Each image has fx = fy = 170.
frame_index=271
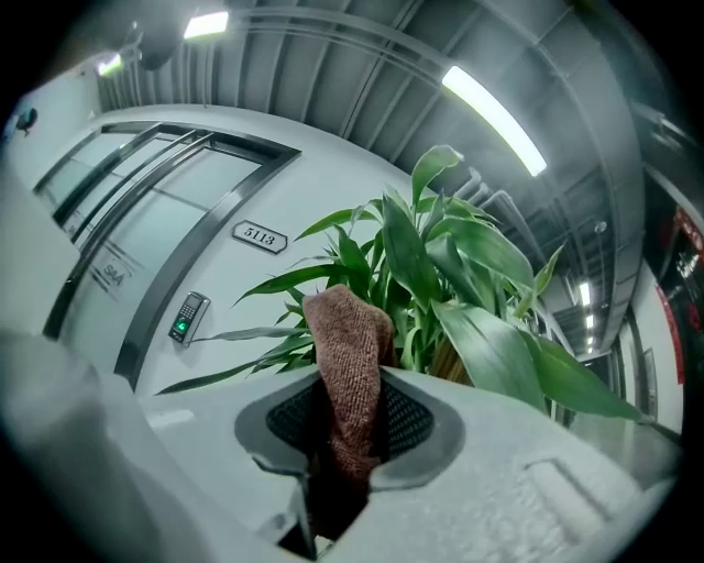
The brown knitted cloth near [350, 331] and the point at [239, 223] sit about 32.7 inches from each other.
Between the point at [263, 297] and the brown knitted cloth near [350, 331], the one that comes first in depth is the brown knitted cloth near [350, 331].
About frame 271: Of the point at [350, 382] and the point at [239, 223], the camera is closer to the point at [350, 382].
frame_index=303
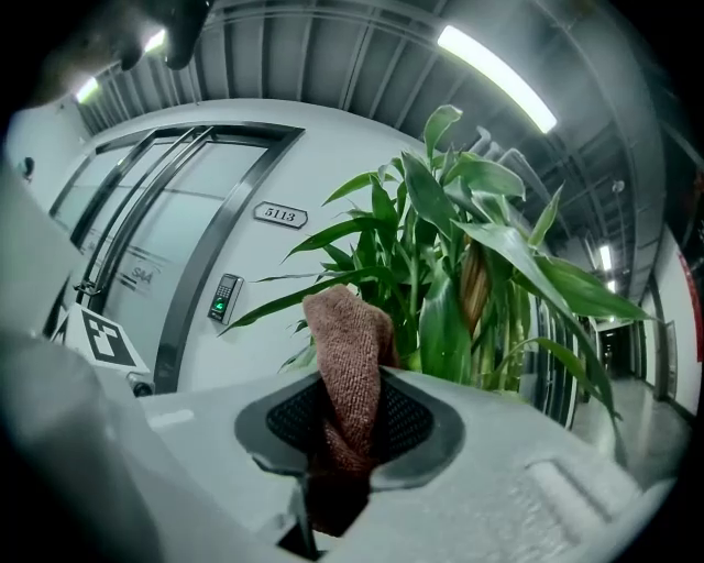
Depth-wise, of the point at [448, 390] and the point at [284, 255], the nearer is the point at [448, 390].
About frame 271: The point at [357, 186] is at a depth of 43.0 inches.
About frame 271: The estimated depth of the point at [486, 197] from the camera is 48.5 inches.
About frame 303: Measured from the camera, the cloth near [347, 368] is 3.0 inches away.
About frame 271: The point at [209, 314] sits 18.8 inches from the camera.
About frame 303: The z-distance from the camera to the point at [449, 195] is 6.5 inches.
